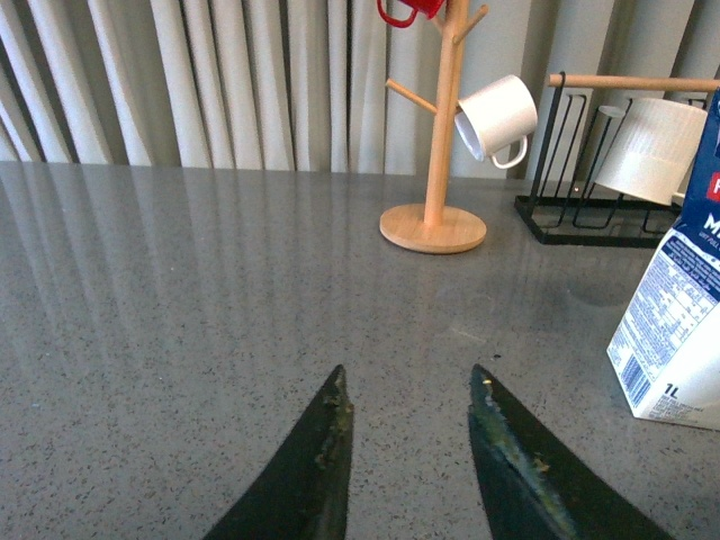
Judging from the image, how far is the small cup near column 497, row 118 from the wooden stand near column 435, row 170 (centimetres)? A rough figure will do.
about 8 centimetres
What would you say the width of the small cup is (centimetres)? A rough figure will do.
about 8 centimetres
